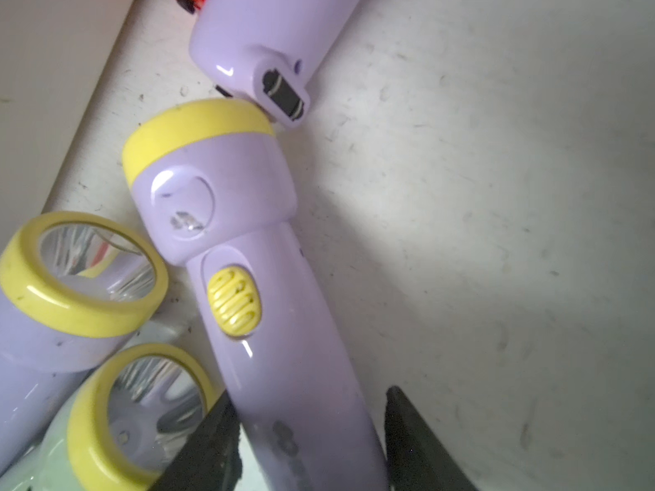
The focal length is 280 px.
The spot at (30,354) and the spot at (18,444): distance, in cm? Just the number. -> 4.7
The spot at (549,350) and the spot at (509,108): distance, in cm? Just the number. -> 7.7
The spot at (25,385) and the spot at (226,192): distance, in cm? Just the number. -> 9.1
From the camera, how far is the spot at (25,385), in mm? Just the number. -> 85
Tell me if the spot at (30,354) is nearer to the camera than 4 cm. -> No
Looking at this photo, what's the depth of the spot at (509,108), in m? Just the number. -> 0.096
